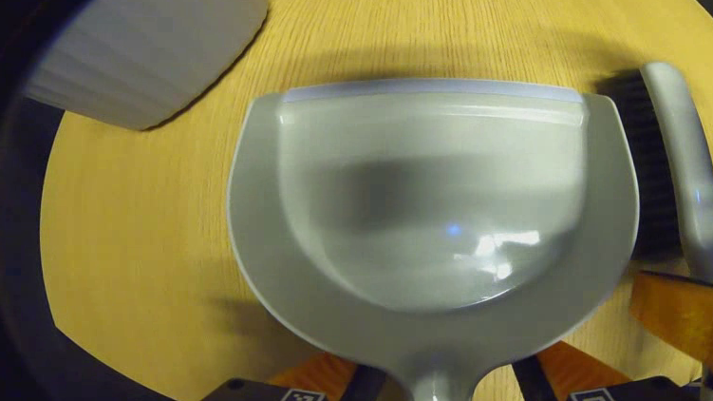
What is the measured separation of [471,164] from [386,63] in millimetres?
79

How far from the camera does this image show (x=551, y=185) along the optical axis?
0.110 m

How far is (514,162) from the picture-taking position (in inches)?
4.50

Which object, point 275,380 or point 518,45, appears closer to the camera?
point 275,380

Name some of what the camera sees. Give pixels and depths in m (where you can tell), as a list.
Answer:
- small broom [683, 156]
- white ribbed garbage bin [151, 31]
- grey dustpan [428, 193]: 0.123 m
- wooden desktop [142, 259]

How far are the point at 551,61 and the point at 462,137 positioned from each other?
0.082m

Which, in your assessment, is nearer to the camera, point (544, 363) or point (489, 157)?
point (544, 363)

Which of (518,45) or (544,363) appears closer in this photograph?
(544,363)

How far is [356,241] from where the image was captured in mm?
130

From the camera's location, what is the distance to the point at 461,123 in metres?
0.119

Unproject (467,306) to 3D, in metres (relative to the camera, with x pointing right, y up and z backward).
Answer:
(0.045, -0.051, -0.112)

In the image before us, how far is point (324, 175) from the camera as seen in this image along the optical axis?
13.5 cm

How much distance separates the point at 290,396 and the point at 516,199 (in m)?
0.122

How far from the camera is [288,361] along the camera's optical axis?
14.2cm

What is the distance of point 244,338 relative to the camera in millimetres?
150

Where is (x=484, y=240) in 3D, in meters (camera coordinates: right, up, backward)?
(0.053, -0.019, -0.115)

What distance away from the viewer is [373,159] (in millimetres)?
129

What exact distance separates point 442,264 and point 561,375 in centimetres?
7.0
